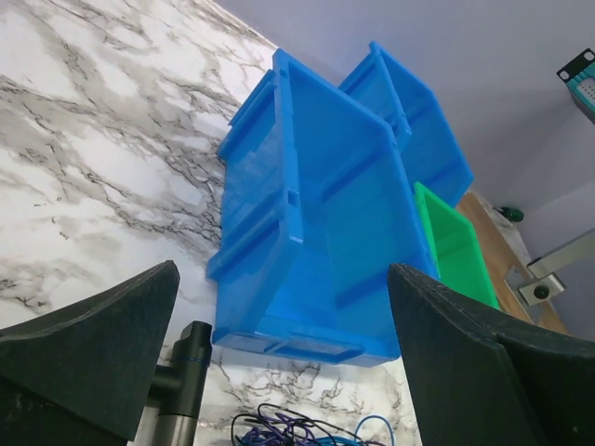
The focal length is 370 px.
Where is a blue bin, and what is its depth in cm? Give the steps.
Location: (381, 84)
Edges: (364, 59), (460, 196)
Apparent span = sqrt((460 - 364)^2 + (196 - 59)^2) = 167 px
Physical span ≈ 24.2 cm
Distance from the camera = focal length * physical span / apparent span = 370 * 24.2 / 167 = 53.6 cm
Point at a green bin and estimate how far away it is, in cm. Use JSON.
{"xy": [451, 236], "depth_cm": 50.8}
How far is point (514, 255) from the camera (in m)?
0.774
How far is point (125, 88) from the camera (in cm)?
33.6
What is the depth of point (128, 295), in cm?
10.4
